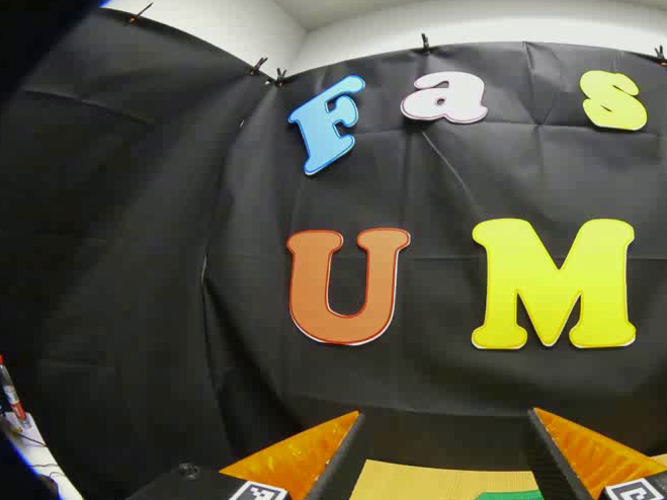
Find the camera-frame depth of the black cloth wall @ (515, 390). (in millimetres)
483

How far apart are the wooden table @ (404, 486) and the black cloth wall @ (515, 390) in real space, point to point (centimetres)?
32.6

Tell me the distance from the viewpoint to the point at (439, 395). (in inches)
21.8

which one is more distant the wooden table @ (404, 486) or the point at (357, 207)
point at (357, 207)

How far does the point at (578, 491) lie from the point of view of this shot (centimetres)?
4.5

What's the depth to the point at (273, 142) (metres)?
0.979

